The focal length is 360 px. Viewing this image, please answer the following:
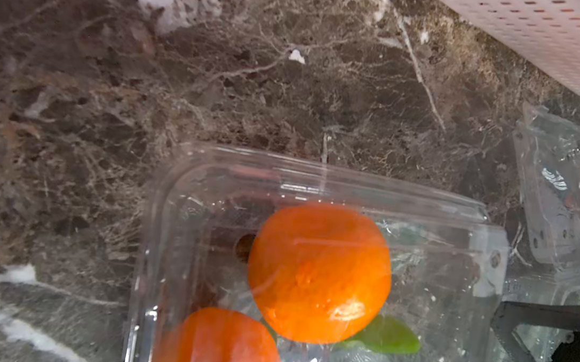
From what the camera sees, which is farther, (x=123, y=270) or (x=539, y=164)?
(x=539, y=164)

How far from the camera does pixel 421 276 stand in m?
0.250

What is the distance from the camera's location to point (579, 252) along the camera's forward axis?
0.404 meters

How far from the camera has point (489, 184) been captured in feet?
0.942

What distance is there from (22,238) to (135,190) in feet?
0.129

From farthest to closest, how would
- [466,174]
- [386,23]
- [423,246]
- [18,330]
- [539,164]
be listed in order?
[539,164] → [466,174] → [423,246] → [386,23] → [18,330]

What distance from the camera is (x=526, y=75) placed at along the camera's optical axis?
1.003ft

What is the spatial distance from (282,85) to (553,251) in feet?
1.193

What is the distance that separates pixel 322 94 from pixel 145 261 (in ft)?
0.377

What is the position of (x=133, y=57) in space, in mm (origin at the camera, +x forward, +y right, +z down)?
(147, -60, -44)

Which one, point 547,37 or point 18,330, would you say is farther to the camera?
point 547,37

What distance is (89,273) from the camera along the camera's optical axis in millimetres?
144

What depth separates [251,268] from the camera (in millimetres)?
151

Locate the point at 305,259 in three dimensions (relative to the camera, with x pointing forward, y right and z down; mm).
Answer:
(140, 6, 29)

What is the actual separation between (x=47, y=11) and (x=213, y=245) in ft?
0.334

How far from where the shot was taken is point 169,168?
157 mm

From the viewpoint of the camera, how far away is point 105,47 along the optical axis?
0.142 m

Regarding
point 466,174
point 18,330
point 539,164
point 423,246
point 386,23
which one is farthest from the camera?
point 539,164

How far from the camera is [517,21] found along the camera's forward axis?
0.694 feet

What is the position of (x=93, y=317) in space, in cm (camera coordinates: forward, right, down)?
(14.6, -7.7, 5.1)

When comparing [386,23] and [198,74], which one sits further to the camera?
[386,23]

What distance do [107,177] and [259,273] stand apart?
6.8 centimetres

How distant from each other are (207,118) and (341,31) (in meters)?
0.088
